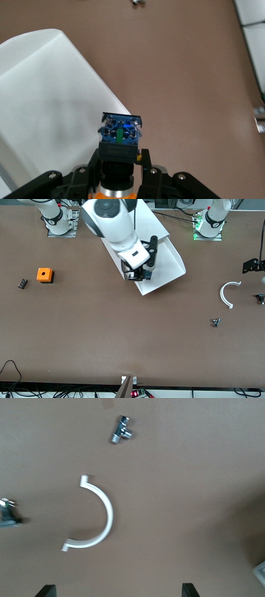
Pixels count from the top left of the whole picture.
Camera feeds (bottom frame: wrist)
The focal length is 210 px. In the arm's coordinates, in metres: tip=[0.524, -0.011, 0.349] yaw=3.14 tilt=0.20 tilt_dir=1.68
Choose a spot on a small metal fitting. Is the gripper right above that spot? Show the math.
Small metal fitting: pixel (120, 430)
Where the gripper would land: (125, 491)
Error right in the image ≈ -0.008 m
Error up in the image ≈ 0.138 m
Image right, in the arm's axes = (cos(yaw), sin(yaw)) = (cos(3.14), sin(3.14)) = (-1.000, 0.002)
Image up, in the arm's axes = (-sin(yaw), cos(yaw)) = (-0.002, -1.000)
Move = error right × image right + error up × image up = -0.008 × (-1.000, 0.002) + 0.138 × (-0.002, -1.000) = (0.008, -0.138) m
Target = tip + move = (0.524, -0.011) + (0.008, -0.138) = (0.532, -0.149) m
Distance to move = √(0.008² + (-0.138)²) = 0.138 m
Lined up (within 0.02 m)? 0.138 ≥ 0.02, so no
